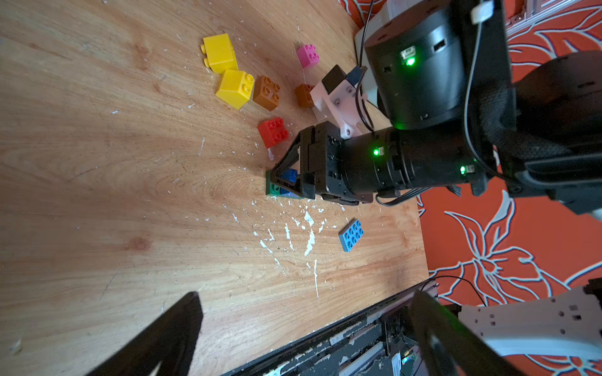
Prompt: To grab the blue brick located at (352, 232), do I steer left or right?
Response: right

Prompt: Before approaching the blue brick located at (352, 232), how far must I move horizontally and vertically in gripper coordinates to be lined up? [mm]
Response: right 90 mm and down 168 mm

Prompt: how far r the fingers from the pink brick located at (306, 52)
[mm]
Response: 394 mm

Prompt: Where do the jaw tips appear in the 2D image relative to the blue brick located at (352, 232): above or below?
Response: below

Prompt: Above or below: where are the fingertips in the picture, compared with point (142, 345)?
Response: above

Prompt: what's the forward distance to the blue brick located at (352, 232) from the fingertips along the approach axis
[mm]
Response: 247 mm

